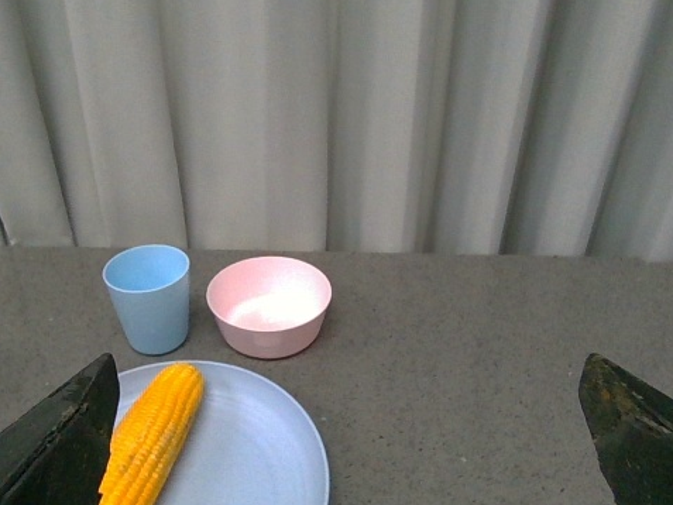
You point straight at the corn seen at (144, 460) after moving 4 inches left and 10 inches down.
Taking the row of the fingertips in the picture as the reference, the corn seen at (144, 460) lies below it.
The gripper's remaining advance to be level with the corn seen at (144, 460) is 7 inches.
